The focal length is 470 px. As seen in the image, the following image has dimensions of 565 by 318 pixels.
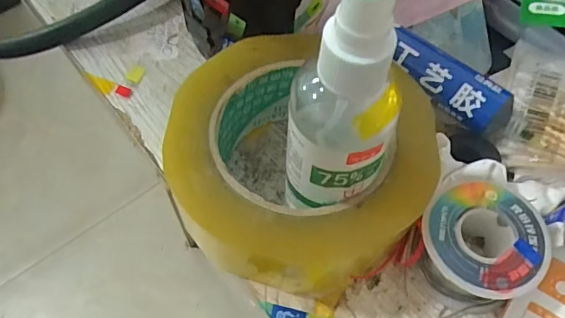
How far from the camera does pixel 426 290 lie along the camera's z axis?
0.22m

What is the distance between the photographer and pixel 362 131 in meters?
0.15

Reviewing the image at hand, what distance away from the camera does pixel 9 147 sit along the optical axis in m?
1.17

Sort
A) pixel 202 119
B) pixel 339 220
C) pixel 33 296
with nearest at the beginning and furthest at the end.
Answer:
pixel 339 220 < pixel 202 119 < pixel 33 296

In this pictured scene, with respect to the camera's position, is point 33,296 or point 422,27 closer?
point 422,27

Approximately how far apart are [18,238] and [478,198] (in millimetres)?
1173

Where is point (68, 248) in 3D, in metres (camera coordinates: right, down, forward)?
(-0.451, 0.189, 0.991)

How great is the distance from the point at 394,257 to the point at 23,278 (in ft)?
3.11

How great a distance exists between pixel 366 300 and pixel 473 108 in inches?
4.16

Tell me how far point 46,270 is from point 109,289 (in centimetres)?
14.0

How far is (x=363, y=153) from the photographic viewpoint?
0.17 m

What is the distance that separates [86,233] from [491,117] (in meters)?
0.96

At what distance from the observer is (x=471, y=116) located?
0.754 feet

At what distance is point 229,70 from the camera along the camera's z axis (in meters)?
0.23

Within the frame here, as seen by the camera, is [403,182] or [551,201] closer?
[403,182]

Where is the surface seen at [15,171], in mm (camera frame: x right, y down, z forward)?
(-651, 31, 1144)

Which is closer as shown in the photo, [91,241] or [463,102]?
[463,102]

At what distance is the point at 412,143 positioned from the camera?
0.688ft

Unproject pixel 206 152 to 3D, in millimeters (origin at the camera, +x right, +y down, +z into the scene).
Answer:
(-33, -3, 204)

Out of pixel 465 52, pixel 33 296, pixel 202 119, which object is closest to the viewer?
pixel 202 119

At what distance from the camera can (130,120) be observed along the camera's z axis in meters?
0.27

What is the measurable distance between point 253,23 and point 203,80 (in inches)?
1.47

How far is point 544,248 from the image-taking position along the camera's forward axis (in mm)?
202
